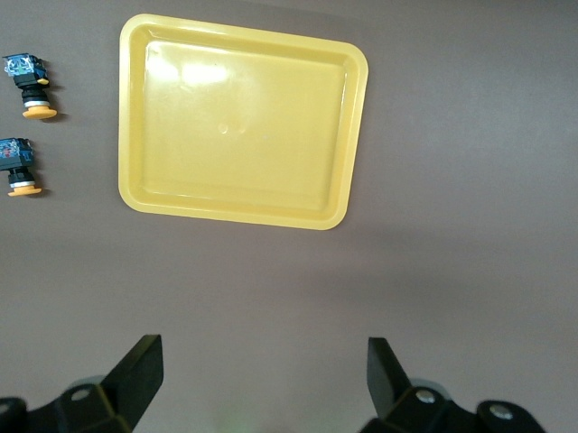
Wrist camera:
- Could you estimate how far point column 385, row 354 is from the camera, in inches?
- 5.1in
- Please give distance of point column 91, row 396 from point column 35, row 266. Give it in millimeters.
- 555mm
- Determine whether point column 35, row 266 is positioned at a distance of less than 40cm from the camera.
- no
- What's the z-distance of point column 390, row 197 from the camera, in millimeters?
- 549mm
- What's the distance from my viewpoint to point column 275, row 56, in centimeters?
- 49.5cm
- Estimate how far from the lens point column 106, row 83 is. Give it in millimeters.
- 491mm
